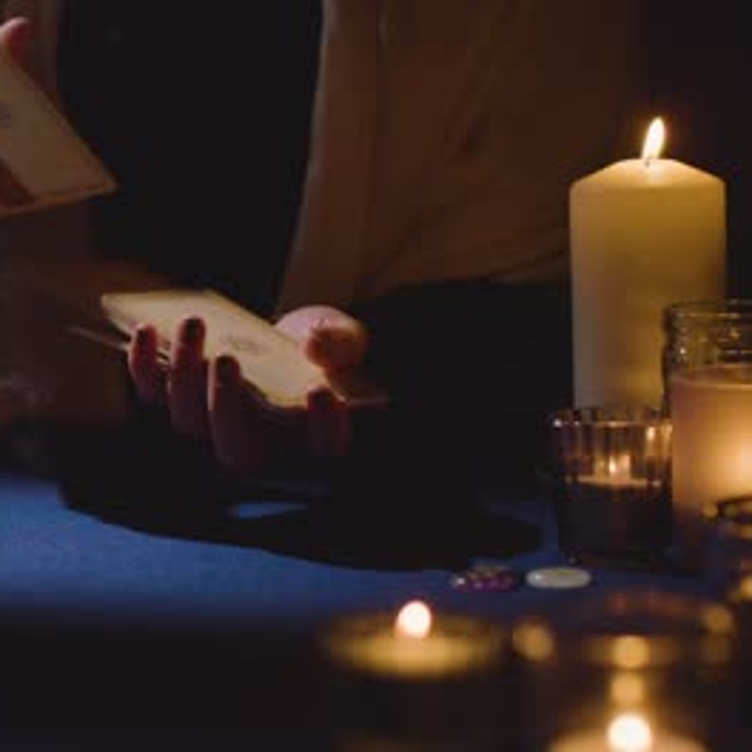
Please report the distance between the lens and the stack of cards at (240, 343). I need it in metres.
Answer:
Around 1.32 m
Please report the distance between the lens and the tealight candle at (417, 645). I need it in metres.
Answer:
Around 0.94 m
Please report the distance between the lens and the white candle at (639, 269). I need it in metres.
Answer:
Around 1.28 m
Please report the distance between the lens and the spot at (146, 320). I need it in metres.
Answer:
Around 1.33 m
